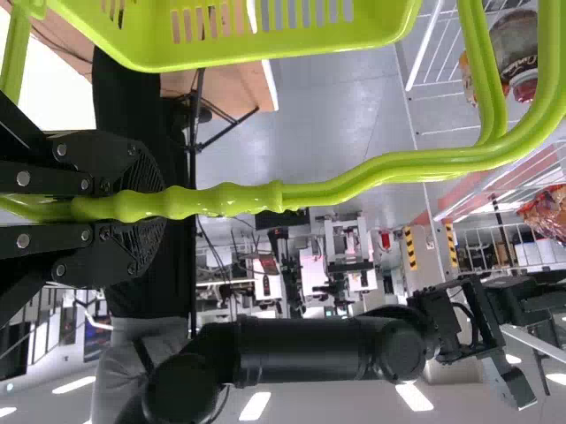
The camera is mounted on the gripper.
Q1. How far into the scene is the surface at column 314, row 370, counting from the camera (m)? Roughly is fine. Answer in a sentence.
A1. The distance from the camera to the surface at column 314, row 370 is 0.40 meters.

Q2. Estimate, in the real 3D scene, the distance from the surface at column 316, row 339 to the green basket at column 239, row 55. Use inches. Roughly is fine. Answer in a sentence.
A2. The surface at column 316, row 339 and the green basket at column 239, row 55 are 13 inches apart.

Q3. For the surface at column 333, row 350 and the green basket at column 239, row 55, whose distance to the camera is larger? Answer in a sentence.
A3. Comparing how far the surface at column 333, row 350 and the green basket at column 239, row 55 are from the camera, the farther is the surface at column 333, row 350.

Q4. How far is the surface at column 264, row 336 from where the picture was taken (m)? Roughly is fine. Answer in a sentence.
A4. Measured from the camera, the surface at column 264, row 336 is 0.41 meters away.

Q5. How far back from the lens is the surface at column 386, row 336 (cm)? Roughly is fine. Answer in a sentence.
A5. The surface at column 386, row 336 lies at roughly 41 centimeters from the camera.

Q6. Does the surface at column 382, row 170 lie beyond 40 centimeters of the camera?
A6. No

